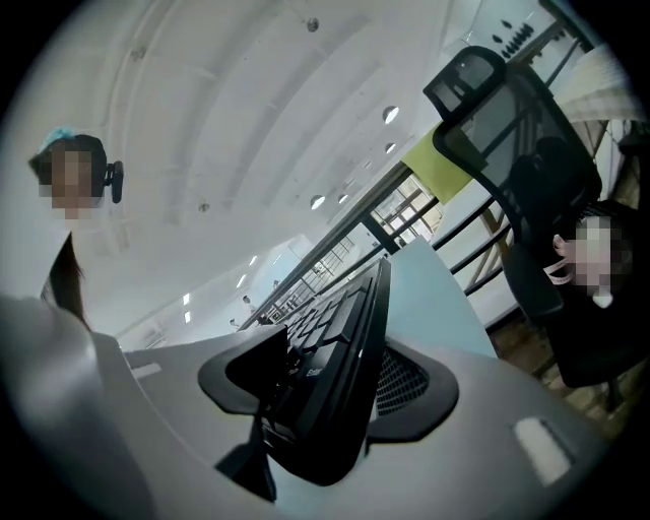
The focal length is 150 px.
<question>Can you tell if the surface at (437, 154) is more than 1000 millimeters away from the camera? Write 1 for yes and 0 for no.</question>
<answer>0</answer>
